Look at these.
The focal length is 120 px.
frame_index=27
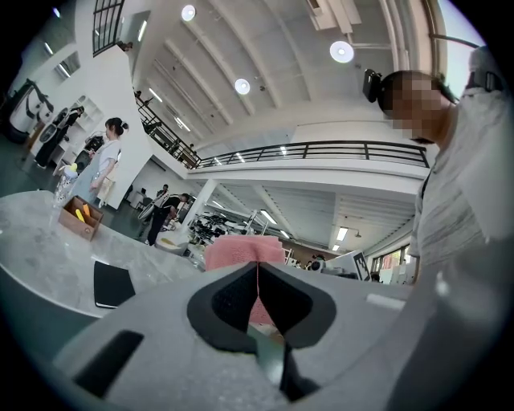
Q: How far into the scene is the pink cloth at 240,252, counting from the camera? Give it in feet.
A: It's 0.4 feet away.
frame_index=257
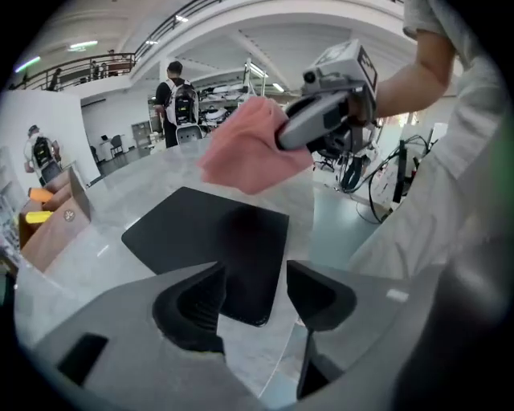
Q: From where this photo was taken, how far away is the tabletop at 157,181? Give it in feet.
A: Around 0.9 feet.
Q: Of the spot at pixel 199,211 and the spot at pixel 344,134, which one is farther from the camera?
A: The farther one is the spot at pixel 199,211.
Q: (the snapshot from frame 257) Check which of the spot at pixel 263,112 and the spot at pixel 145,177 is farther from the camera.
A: The more distant is the spot at pixel 145,177.
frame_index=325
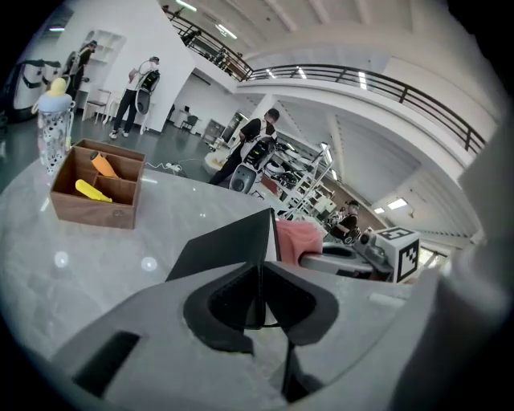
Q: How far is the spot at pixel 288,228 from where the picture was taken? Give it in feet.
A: Close to 0.6 feet.
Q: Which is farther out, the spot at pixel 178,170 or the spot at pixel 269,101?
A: It's the spot at pixel 269,101.
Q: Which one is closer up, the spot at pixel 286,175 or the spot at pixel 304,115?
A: Closer: the spot at pixel 286,175
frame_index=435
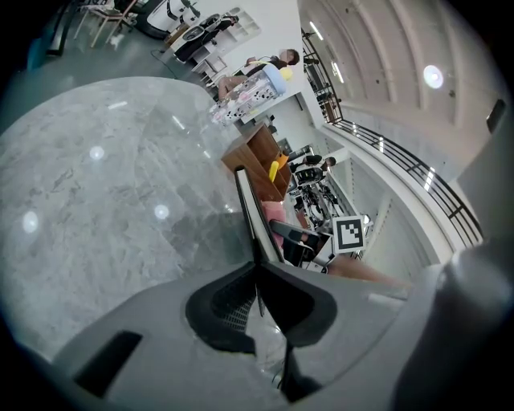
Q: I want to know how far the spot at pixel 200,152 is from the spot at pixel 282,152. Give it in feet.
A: The distance is about 0.7 feet.
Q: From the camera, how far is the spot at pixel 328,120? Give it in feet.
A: The camera is 13.3 feet from the spot at pixel 328,120.
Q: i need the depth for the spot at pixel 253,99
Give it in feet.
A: Looks like 0.8 feet.
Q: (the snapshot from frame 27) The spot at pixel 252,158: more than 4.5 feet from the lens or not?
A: yes
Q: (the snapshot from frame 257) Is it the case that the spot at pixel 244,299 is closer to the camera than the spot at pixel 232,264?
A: yes
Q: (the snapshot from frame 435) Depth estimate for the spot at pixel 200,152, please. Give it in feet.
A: Somewhere near 0.7 feet.
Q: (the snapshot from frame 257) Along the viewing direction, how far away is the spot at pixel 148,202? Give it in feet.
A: About 0.6 feet.
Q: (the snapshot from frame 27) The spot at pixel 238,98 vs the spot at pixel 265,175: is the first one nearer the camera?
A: no
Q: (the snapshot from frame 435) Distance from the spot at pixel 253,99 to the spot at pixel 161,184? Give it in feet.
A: Just about 0.9 feet.
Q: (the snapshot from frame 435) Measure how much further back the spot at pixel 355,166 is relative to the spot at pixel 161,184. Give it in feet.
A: I'd say 9.5 feet.
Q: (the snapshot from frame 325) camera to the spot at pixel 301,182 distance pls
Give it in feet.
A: The depth is 6.2 feet.
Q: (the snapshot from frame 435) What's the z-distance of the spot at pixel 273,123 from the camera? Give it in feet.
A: It's 15.3 feet away.
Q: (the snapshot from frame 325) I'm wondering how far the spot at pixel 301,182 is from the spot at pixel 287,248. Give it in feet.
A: Best guess: 6.3 feet.
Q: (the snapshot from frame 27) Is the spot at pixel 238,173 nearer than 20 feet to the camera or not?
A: yes
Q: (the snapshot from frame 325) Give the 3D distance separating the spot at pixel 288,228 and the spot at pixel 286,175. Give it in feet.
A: Straight line: 7.1 feet.
